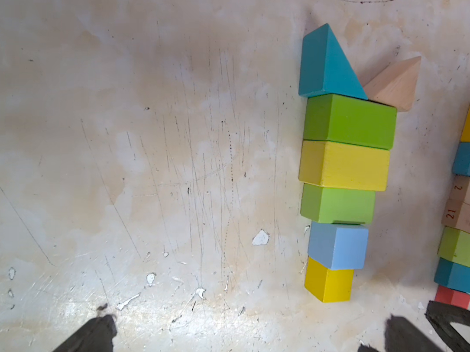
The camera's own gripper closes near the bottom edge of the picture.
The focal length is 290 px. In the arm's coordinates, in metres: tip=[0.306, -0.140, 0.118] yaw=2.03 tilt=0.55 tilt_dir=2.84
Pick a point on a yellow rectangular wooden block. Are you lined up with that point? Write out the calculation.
Yellow rectangular wooden block: pixel (345, 166)
Going straight down, the gripper lands at: (180, 239)
Gap right in the image ≈ 0.111 m
Gap up in the image ≈ 0.043 m
Image right, in the arm's axes = (cos(yaw), sin(yaw)) = (cos(2.03), sin(2.03)) = (-0.443, 0.896)
Image up, in the arm's axes = (-sin(yaw), cos(yaw)) = (-0.896, -0.443)
Move = gap right × image right + gap up × image up = 0.111 × (-0.443, 0.896) + 0.043 × (-0.896, -0.443) = (-0.088, 0.080) m
New position = tip + move = (0.306, -0.140) + (-0.088, 0.080) = (0.218, -0.060) m
Distance to move = √((-0.088)² + 0.080²) = 0.119 m
Lined up (within 0.02 m)? 0.119 ≥ 0.02, so no
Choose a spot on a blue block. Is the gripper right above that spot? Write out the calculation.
Blue block: pixel (328, 76)
Going straight down, the gripper lands at: (180, 239)
Gap right in the image ≈ 0.093 m
Gap up in the image ≈ 0.100 m
Image right, in the arm's axes = (cos(yaw), sin(yaw)) = (cos(2.03), sin(2.03)) = (-0.443, 0.896)
Image up, in the arm's axes = (-sin(yaw), cos(yaw)) = (-0.896, -0.443)
Move = gap right × image right + gap up × image up = 0.093 × (-0.443, 0.896) + 0.100 × (-0.896, -0.443) = (-0.131, 0.039) m
New position = tip + move = (0.306, -0.140) + (-0.131, 0.039) = (0.175, -0.101) m
Distance to move = √((-0.131)² + 0.039²) = 0.137 m
Lined up (within 0.02 m)? 0.137 ≥ 0.02, so no
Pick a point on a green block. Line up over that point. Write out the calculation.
Green block: pixel (342, 119)
Going straight down, the gripper lands at: (180, 239)
Gap right in the image ≈ 0.106 m
Gap up in the image ≈ 0.074 m
Image right, in the arm's axes = (cos(yaw), sin(yaw)) = (cos(2.03), sin(2.03)) = (-0.443, 0.896)
Image up, in the arm's axes = (-sin(yaw), cos(yaw)) = (-0.896, -0.443)
Move = gap right × image right + gap up × image up = 0.106 × (-0.443, 0.896) + 0.074 × (-0.896, -0.443) = (-0.113, 0.062) m
New position = tip + move = (0.306, -0.140) + (-0.113, 0.062) = (0.193, -0.078) m
Distance to move = √((-0.113)² + 0.062²) = 0.129 m
Lined up before moving (within 0.02 m)? 0.129 ≥ 0.02, so no
